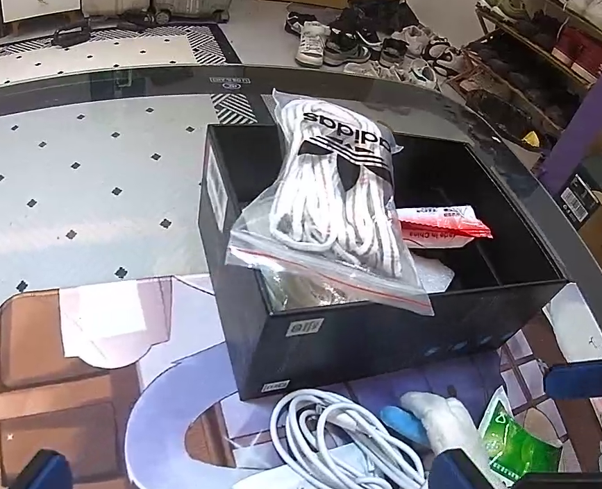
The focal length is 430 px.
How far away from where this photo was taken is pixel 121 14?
153.0cm

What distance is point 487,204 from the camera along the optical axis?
0.260m

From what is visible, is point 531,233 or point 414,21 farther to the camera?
point 414,21

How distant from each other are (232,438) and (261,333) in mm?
65

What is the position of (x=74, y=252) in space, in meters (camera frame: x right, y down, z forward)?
(-0.428, 0.001, 0.734)

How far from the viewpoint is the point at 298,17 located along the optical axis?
66.78 inches

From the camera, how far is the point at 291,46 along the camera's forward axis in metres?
1.656

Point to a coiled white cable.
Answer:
[352,458]

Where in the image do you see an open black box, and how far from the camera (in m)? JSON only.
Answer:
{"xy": [394, 347], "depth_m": 0.193}

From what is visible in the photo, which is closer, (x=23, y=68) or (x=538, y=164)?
(x=23, y=68)

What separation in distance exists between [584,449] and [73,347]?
32.3 centimetres

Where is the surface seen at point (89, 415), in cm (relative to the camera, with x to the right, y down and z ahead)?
(-9.5, 7.5, 16.4)

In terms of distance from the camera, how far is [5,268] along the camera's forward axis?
26.72 inches

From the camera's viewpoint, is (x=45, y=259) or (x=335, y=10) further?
(x=335, y=10)

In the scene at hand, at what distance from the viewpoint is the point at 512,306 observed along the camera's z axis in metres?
0.205

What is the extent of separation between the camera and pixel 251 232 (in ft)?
0.516

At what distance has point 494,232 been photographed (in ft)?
0.840

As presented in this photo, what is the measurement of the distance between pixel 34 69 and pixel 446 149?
148.7 centimetres

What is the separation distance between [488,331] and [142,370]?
0.186m
